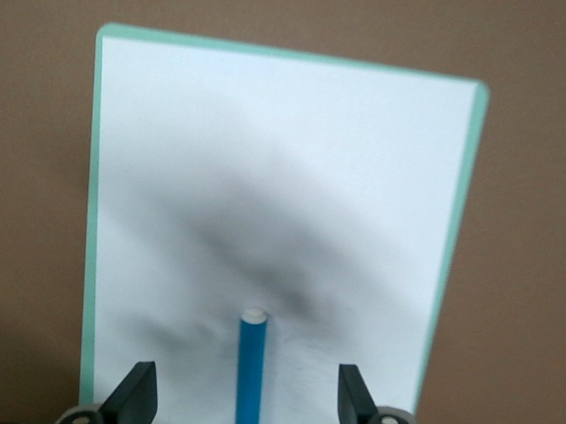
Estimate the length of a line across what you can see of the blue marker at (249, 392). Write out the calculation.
Physical size: about 1.6 cm
Edge pixels: (236, 391), (261, 393)
Apparent size = sqrt((261 - 236)^2 + (393 - 391)^2) = 25 px
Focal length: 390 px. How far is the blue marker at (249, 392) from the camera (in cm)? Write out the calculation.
Depth = focal length * physical size / apparent size = 390 * 1.6 / 25 = 25.0 cm
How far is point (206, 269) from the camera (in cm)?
23.4
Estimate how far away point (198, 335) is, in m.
0.242
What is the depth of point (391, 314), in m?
0.241
